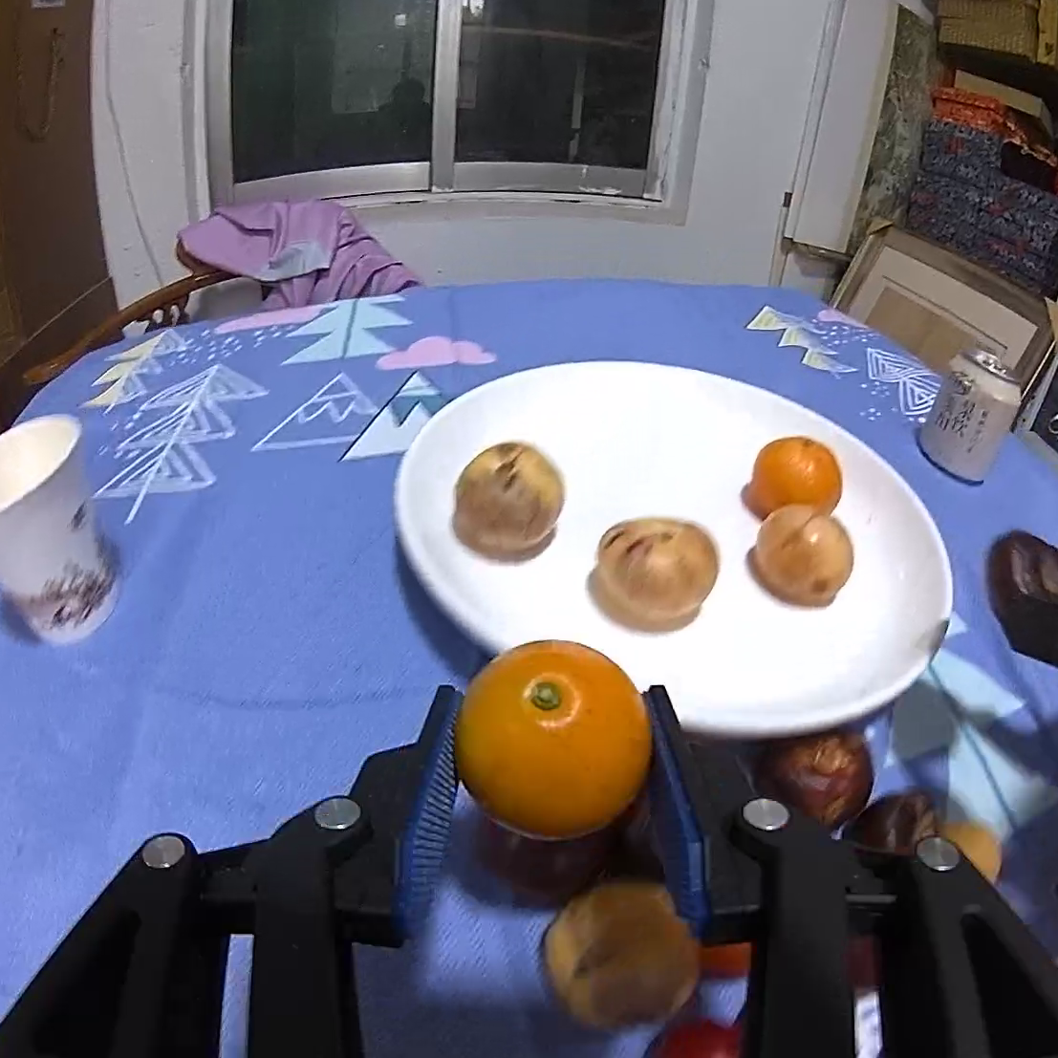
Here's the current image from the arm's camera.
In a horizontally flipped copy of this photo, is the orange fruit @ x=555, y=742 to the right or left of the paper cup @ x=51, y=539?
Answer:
Left
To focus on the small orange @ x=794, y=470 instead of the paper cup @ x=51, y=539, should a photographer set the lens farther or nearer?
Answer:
Farther
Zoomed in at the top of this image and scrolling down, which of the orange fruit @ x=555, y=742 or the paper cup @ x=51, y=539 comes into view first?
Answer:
The paper cup
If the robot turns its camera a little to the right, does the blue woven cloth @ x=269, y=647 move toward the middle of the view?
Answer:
No
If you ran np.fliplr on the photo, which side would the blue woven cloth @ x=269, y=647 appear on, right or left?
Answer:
Right
